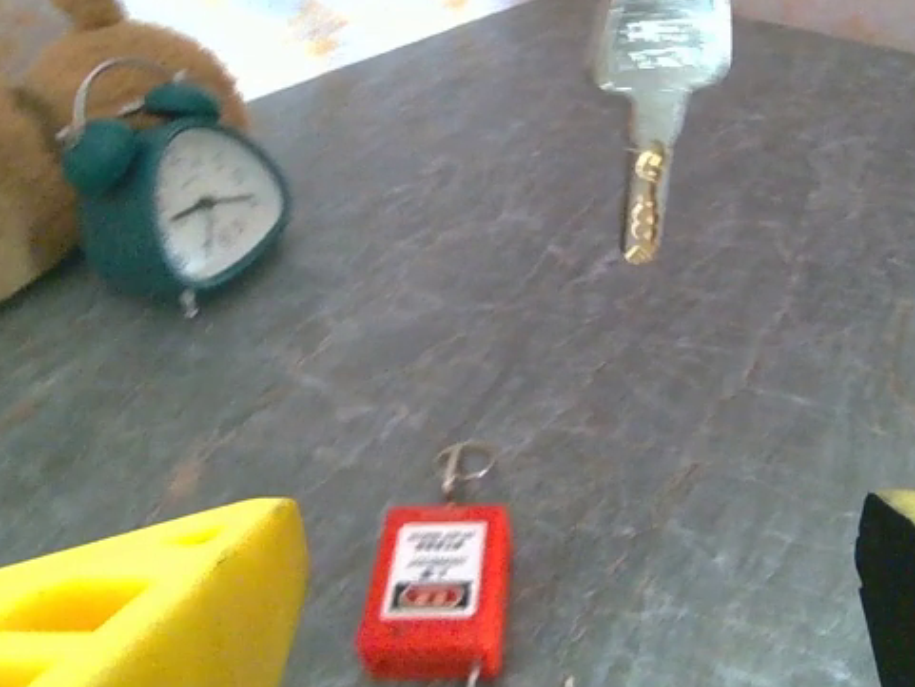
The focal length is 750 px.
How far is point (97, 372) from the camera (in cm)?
33.5
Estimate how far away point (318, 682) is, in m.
0.22
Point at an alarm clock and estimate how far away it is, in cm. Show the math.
Position in the image: (183, 202)
Endpoints: (84, 253), (219, 122)
Size in the image = √((219 - 84)² + (253 - 122)²) = 188 px
Real size ≈ 8.7 cm
Distance = focal length · real size / size in the image = 750 · 8.7 / 188 = 34.7 cm
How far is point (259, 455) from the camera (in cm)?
28.9
